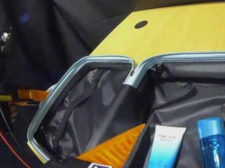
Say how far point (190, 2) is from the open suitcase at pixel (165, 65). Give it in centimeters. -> 39.3 centimeters
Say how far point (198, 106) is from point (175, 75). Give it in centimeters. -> 8.4 centimeters
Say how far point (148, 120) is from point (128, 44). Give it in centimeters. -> 33.5 centimeters
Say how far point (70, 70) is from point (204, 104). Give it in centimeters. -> 35.6 centimeters
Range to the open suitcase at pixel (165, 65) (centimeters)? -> 30.6 centimeters
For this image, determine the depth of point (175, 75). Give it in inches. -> 12.0 inches
